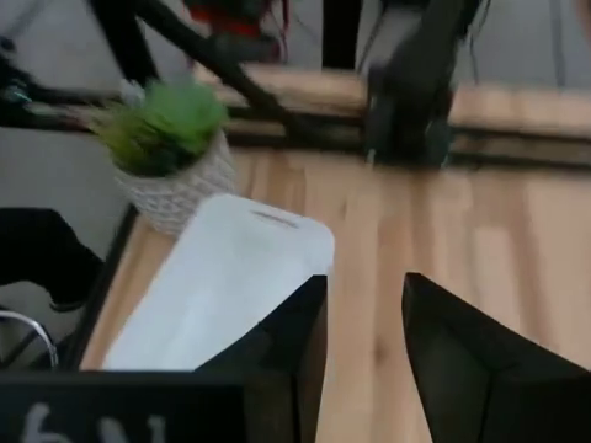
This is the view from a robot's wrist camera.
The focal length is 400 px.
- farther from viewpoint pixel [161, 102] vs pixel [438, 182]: Pixel [438, 182].
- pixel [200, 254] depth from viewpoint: 38.9 cm.
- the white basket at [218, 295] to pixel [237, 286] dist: 2.0 cm.
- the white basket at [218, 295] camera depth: 38.6 cm.
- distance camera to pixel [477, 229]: 48.9 cm.
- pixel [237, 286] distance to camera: 39.4 cm.
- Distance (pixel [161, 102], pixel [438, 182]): 36.4 cm.
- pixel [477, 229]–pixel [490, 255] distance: 3.8 cm.
